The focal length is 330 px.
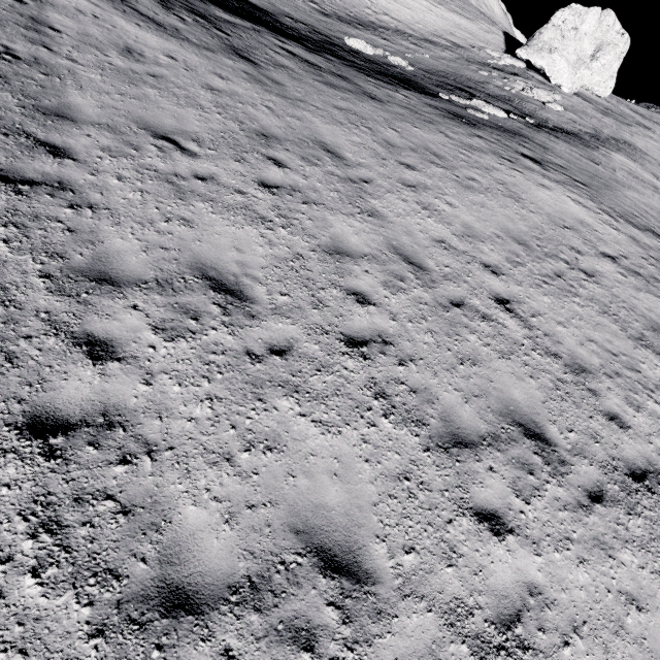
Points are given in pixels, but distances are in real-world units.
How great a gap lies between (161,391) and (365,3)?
43702mm

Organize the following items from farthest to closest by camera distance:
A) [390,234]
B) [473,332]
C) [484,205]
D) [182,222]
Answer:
1. [484,205]
2. [390,234]
3. [473,332]
4. [182,222]

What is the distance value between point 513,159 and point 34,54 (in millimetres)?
14803

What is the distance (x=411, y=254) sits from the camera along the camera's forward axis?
7590mm

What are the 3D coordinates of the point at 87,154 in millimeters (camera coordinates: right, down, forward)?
(-4393, -3180, 5969)

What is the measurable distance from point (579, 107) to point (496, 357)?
3443 cm

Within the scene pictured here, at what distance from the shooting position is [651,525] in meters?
5.66

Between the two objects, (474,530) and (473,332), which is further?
(473,332)

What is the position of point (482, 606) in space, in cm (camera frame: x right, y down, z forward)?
(189, 344, 410)

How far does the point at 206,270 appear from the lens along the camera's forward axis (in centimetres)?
542

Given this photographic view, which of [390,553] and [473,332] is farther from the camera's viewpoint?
[473,332]

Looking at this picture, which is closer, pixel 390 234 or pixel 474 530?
pixel 474 530

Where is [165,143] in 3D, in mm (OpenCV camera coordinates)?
(-3421, -3871, 6863)

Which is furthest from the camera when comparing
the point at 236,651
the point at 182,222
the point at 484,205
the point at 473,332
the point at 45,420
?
the point at 484,205

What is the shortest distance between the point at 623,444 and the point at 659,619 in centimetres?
272

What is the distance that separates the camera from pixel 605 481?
230 inches

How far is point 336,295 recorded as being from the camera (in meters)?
6.10

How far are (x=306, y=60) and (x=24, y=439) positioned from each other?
15876 mm

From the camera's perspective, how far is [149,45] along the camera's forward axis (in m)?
9.12

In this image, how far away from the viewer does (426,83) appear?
18750mm

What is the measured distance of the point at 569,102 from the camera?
92.9ft

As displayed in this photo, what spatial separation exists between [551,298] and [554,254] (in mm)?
2160

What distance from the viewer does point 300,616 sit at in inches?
136
